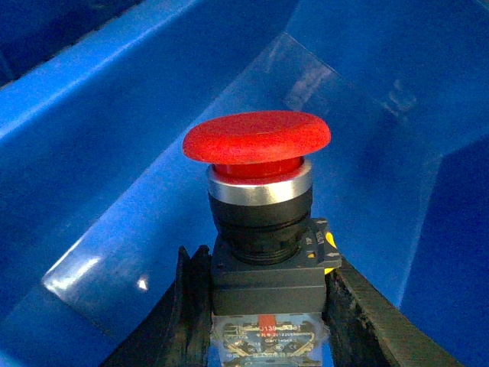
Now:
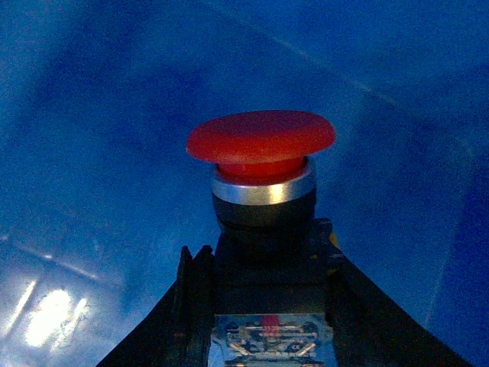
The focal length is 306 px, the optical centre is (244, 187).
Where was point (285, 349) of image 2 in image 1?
moved
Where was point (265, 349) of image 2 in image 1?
moved
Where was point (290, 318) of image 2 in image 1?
moved
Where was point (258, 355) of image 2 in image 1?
moved
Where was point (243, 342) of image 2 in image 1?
moved
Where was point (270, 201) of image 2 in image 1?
moved
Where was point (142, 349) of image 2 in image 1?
on the gripper
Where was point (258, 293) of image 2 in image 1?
moved
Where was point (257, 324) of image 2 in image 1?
moved
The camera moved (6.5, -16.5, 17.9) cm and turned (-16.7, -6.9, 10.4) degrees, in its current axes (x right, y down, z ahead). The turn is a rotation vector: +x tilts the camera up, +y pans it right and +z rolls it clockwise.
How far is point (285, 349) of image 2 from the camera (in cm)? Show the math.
Match in image 1: it moved, so can't triangulate
Estimated depth ≈ 8.8 cm
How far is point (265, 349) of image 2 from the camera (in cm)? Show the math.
Match in image 1: it moved, so can't triangulate
Estimated depth ≈ 8.8 cm
